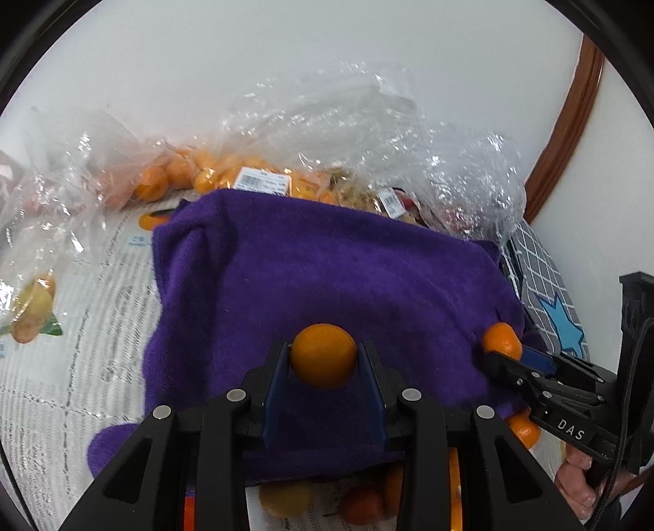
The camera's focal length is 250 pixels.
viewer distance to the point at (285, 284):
18.7 cm.
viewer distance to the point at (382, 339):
17.8 cm.
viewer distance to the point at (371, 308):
19.7 cm.
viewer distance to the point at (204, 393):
11.2 cm.
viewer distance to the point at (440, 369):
17.2 cm.
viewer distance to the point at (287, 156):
26.6 cm.
